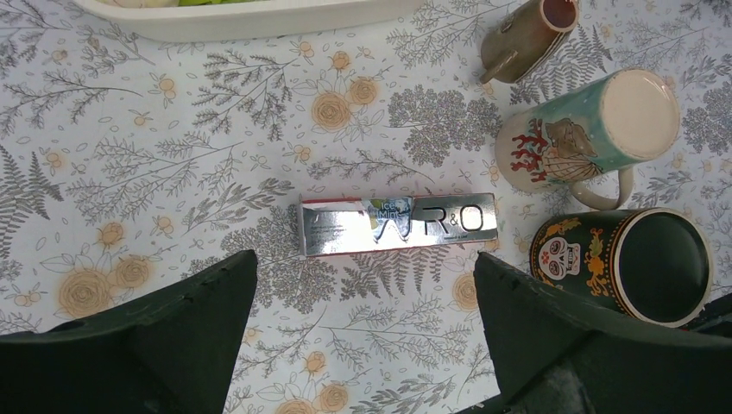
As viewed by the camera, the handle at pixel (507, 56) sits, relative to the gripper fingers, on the right.
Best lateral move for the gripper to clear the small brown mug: left.
